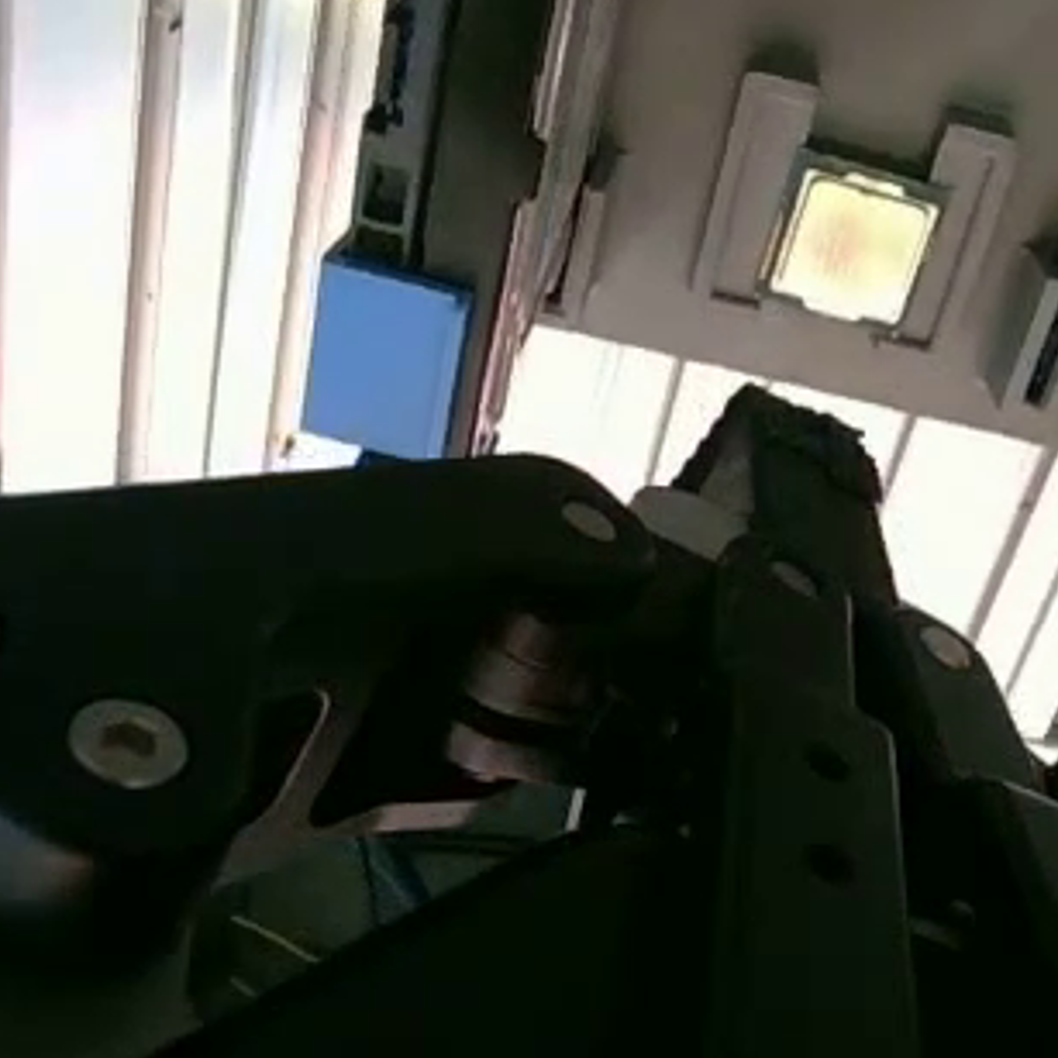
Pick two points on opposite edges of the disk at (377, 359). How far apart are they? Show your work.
True size ~ 2.1 cm
Opposite edges: (313, 347), (458, 375)
Apparent size = sqrt((458 - 313)**2 + (375 - 347)**2) = 148 px
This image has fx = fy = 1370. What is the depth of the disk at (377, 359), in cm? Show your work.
Depth = focal length * true size / apparent size = 1370 * 2.1 / 148 = 19.4 cm
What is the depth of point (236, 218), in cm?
34.5
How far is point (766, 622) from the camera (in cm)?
11.7
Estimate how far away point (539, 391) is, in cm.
36.5
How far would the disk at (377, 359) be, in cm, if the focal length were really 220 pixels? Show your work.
Depth = focal length * true size / apparent size = 220 * 2.1 / 148 = 3.1 cm
